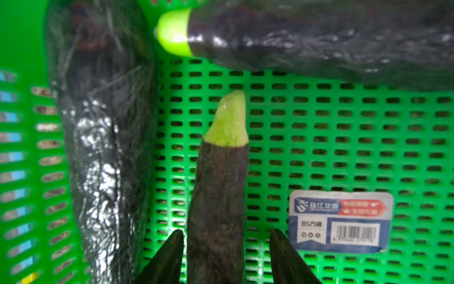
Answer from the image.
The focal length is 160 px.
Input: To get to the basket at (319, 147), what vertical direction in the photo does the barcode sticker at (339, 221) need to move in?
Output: up
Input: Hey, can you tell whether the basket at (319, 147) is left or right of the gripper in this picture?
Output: right
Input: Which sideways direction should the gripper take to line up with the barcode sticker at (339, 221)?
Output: right
